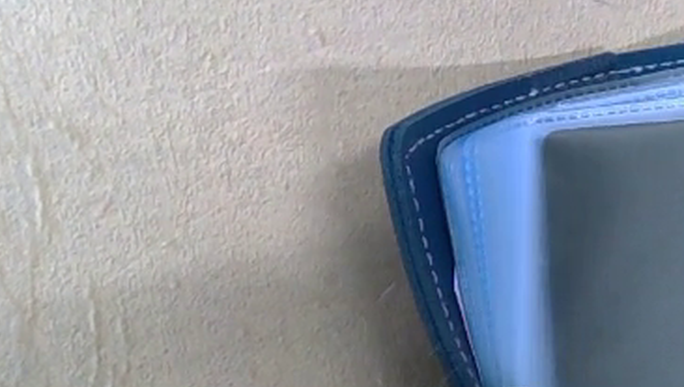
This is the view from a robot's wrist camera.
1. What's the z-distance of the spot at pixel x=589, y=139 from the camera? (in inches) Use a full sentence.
The spot at pixel x=589, y=139 is at a depth of 5.2 in.
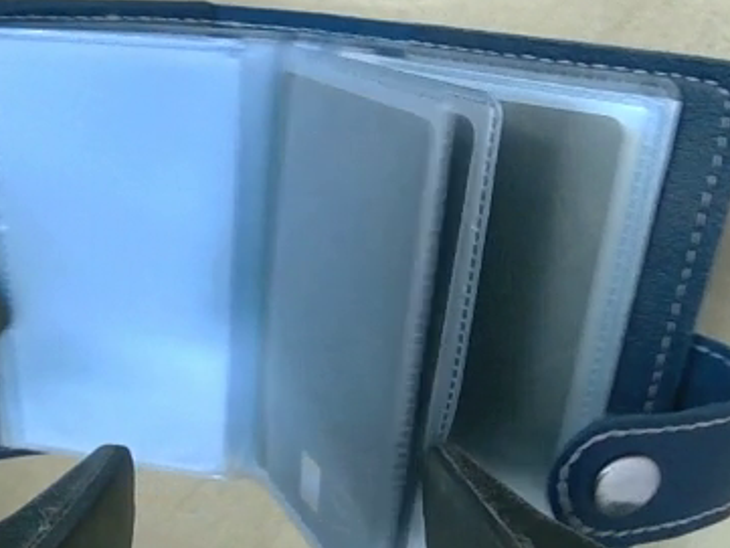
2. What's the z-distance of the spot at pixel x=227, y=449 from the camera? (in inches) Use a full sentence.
The spot at pixel x=227, y=449 is at a depth of 7.5 in.
